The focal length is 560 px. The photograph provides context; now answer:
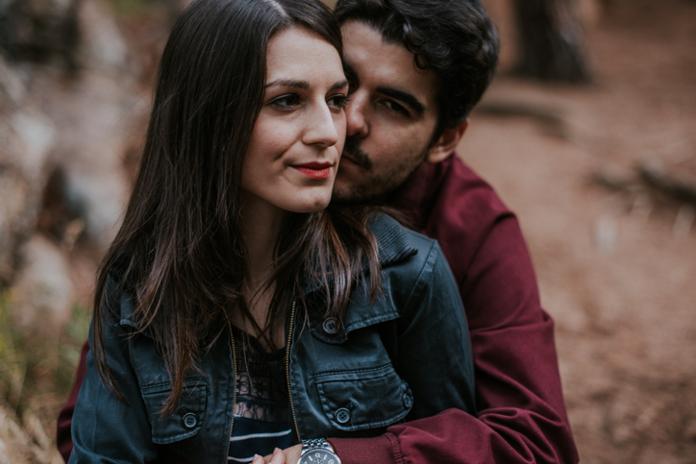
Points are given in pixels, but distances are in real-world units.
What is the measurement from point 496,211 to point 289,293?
3.00 ft

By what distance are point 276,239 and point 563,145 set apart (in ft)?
17.6

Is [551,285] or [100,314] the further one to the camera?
[551,285]

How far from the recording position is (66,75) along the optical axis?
5298 millimetres

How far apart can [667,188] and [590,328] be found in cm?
205

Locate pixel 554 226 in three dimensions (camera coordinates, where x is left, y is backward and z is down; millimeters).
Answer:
(-1865, -5173, -52)

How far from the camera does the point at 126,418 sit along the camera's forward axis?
170cm

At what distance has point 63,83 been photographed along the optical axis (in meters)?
5.26

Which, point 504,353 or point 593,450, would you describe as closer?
point 504,353

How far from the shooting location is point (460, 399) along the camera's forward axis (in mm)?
1841

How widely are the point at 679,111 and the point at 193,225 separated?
675 centimetres

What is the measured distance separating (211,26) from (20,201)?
8.35 ft

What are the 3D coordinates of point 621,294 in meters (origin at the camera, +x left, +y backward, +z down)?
(-2.07, -4.34, 0.47)

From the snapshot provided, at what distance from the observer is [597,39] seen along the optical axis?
9698 millimetres

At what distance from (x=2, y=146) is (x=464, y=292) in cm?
293

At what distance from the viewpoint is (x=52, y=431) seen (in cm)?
283

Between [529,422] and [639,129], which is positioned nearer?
[529,422]

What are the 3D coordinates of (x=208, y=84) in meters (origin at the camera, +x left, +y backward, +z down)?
(0.40, -1.60, -0.42)

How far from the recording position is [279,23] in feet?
5.19

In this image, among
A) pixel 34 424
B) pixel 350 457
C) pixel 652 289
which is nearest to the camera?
pixel 350 457

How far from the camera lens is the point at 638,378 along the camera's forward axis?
3.62 metres

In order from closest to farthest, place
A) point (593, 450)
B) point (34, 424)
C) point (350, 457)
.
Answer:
1. point (350, 457)
2. point (34, 424)
3. point (593, 450)

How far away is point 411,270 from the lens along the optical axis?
5.80ft
